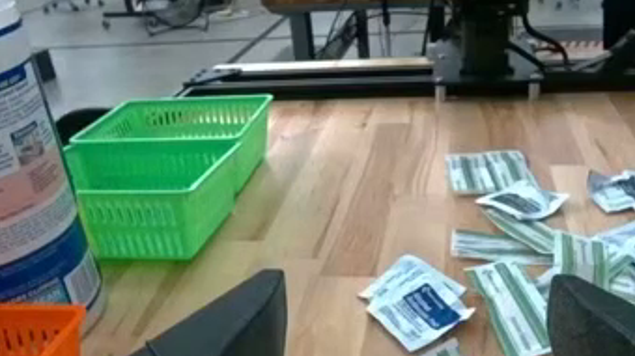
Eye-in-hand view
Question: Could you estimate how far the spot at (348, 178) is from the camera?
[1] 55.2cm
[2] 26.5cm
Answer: [1] 55.2cm

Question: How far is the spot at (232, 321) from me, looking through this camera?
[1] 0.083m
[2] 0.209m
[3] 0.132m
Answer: [1] 0.083m

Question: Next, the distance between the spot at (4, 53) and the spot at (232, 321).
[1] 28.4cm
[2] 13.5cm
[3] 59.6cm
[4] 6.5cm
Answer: [1] 28.4cm

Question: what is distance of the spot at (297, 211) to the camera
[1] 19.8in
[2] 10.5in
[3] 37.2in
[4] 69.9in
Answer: [1] 19.8in

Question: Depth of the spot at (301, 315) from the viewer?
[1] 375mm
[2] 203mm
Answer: [1] 375mm

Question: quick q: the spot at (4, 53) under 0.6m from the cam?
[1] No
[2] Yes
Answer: [2] Yes

